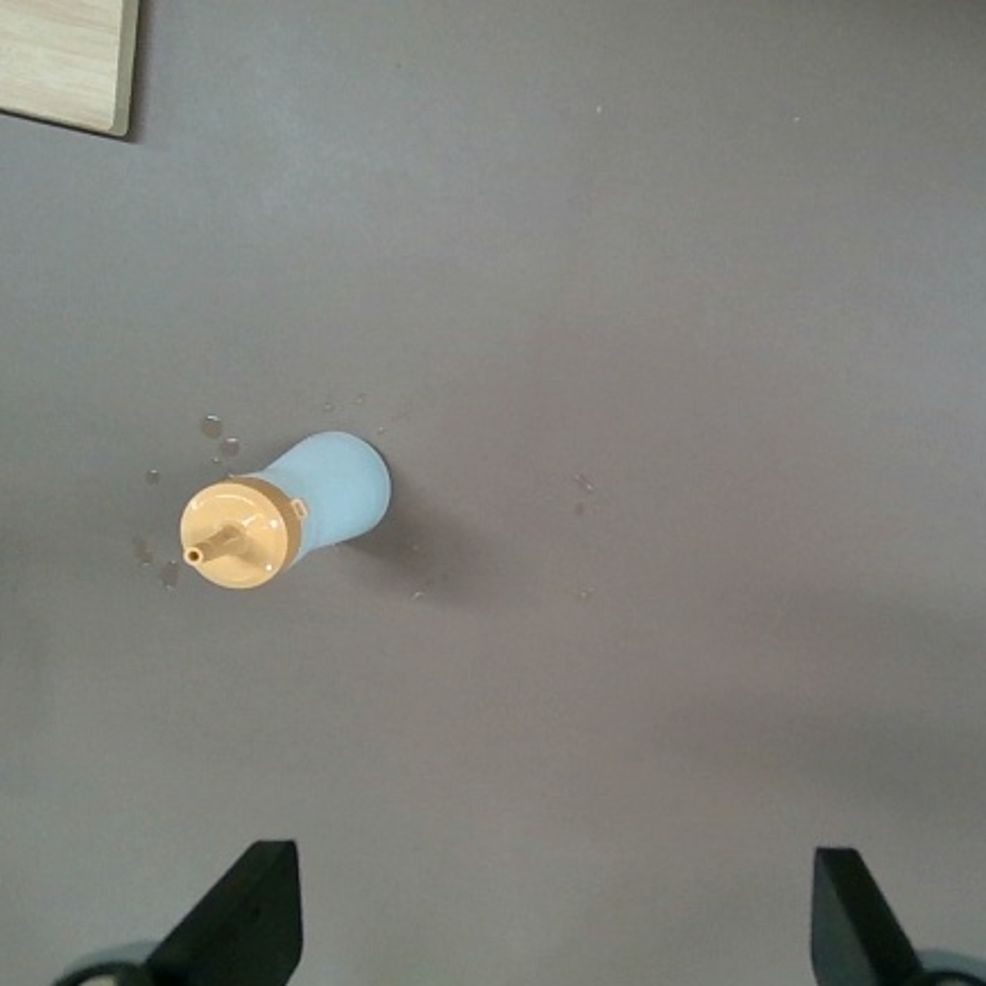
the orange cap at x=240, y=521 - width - 5.6 cm.
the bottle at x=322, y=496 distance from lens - 47.1 cm.
